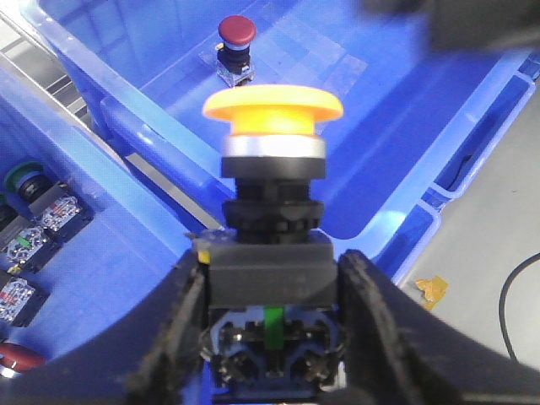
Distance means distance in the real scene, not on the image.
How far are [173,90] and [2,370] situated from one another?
30.9 centimetres

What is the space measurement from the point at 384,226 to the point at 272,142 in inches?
7.15

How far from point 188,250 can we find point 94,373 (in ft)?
0.162

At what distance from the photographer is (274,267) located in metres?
0.090

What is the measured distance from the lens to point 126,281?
0.380 metres

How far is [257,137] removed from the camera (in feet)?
0.302

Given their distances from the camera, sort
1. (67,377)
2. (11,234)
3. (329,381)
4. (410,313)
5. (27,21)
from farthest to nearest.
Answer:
(11,234) → (27,21) → (329,381) → (410,313) → (67,377)

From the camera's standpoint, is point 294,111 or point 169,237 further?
point 169,237

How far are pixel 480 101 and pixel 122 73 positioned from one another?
33.9 centimetres

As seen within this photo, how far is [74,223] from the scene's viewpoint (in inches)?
15.04

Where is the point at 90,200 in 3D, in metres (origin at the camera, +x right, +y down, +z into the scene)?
(-0.167, 0.015, 0.385)

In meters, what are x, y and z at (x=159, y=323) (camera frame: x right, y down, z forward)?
(-0.018, 0.023, 0.068)

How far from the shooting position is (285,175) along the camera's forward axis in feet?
0.305

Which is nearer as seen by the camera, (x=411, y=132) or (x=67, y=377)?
(x=67, y=377)

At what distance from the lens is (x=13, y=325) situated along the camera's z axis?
1.109 feet

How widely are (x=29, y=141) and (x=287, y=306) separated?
0.362 m

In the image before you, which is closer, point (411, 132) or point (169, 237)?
point (169, 237)

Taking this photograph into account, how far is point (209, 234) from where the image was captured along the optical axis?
10.2 cm

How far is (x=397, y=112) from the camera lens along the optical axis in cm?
48.6

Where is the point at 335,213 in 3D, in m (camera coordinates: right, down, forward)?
(0.067, 0.030, 0.427)

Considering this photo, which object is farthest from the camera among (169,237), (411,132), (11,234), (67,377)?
(411,132)

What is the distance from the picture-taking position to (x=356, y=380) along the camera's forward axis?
0.282ft

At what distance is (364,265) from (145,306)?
0.048 m
